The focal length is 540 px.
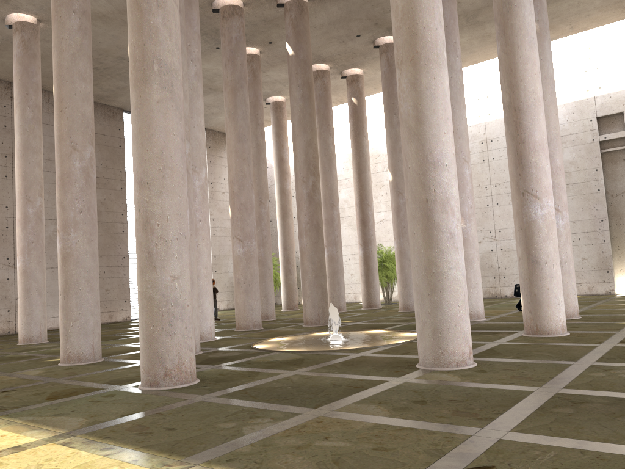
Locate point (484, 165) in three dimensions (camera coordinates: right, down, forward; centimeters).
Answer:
(805, -325, 2537)

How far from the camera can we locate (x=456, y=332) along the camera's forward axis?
25.6 ft

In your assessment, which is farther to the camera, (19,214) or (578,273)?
(578,273)

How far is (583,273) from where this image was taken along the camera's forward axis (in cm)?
2267

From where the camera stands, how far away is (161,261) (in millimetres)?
7847

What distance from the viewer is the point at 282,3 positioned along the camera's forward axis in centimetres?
1767

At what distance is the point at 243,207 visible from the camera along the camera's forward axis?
54.9 ft

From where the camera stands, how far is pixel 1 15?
1741 centimetres

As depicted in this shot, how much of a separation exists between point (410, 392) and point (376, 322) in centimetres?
987

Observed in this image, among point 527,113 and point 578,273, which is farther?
point 578,273

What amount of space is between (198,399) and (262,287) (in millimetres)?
13422

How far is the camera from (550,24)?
20.6 metres

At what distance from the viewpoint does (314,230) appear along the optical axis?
1659cm

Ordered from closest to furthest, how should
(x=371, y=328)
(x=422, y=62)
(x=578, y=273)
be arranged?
(x=422, y=62), (x=371, y=328), (x=578, y=273)

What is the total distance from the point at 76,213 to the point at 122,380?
165 inches

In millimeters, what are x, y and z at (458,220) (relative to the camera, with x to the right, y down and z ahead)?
(2179, -214, 8067)

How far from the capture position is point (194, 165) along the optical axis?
14.3 m

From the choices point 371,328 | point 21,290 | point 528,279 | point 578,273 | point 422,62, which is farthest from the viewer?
point 578,273

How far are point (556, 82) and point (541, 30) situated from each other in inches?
410

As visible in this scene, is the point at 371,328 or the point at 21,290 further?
the point at 21,290

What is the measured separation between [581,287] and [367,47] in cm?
1334

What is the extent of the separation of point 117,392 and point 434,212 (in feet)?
17.2

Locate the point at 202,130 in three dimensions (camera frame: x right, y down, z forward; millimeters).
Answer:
(-2964, -2783, 14560)
